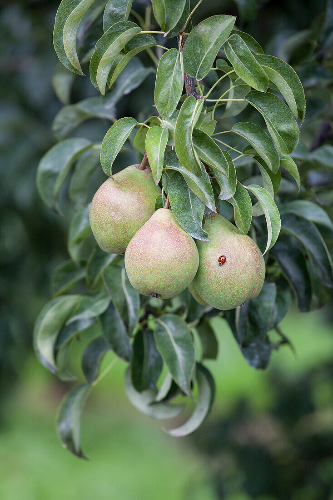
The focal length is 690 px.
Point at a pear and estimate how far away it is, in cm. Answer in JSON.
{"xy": [229, 269], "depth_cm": 50.9}
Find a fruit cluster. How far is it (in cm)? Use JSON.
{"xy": [174, 245], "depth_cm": 49.7}
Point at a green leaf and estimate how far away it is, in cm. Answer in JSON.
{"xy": [186, 134], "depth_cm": 49.2}
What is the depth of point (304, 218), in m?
0.692
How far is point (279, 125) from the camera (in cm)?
52.7
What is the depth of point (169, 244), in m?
0.497
